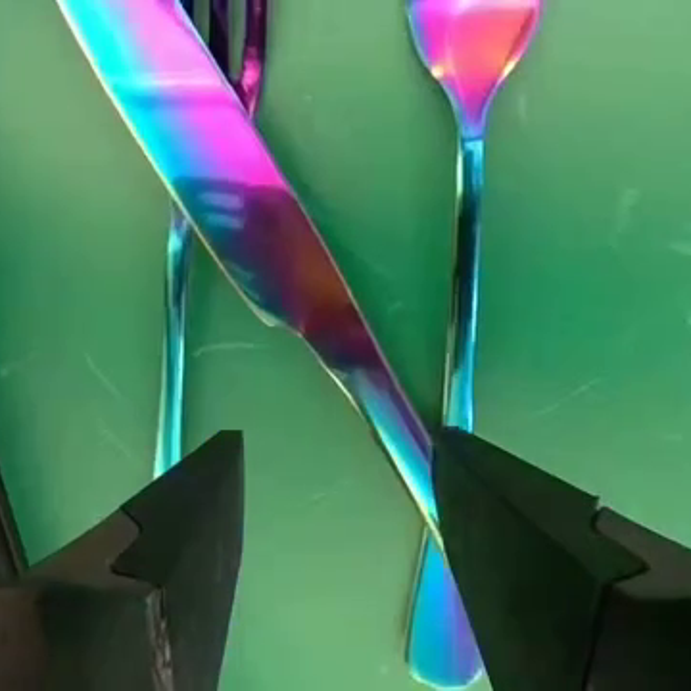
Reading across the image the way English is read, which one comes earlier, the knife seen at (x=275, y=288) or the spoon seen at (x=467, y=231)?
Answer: the knife
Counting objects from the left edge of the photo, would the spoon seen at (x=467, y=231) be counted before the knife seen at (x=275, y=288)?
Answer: no
